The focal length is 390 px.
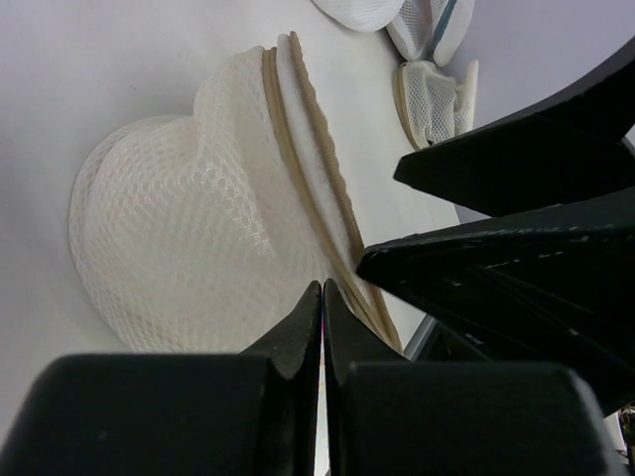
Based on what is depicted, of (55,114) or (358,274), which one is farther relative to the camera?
(55,114)

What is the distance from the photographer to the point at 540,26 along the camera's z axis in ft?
1.907

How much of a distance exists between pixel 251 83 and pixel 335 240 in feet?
0.219

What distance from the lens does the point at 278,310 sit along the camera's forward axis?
0.156 meters

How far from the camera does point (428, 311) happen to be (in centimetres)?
12.7

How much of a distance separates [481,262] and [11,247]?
187 millimetres

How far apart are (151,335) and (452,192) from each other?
160 mm

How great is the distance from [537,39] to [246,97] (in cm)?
62.4

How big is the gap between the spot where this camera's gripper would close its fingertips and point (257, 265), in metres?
0.026

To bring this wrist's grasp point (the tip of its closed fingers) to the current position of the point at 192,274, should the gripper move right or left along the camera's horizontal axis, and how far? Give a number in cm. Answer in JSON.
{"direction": "left", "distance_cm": 5.3}

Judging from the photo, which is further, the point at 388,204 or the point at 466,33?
the point at 466,33

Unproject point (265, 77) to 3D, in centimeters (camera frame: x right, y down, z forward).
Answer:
(-2.1, -5.8, 14.0)

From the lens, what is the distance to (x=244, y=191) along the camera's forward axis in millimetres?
146

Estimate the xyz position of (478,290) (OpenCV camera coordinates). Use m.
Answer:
(0.045, 0.015, 0.113)

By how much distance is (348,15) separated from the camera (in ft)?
1.424

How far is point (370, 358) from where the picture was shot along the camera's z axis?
7.7 centimetres

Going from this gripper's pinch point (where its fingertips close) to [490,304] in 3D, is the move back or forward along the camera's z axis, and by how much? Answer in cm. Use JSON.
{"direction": "back", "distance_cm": 3.5}

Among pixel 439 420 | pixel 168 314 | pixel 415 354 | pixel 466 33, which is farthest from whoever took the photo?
pixel 466 33

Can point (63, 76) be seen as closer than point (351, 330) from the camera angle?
No

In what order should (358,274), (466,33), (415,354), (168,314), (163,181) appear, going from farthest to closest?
(466,33)
(415,354)
(168,314)
(163,181)
(358,274)

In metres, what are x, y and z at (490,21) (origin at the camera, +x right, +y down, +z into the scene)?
(0.266, -0.347, 0.611)

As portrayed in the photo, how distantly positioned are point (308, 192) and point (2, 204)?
136 mm

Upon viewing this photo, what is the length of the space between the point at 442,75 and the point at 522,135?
461mm

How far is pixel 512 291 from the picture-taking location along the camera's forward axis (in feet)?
0.356

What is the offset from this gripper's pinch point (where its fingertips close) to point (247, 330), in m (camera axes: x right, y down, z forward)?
(-0.030, 0.020, 0.015)

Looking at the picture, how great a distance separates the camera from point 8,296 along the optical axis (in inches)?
6.32

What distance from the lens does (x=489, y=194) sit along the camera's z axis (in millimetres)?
182
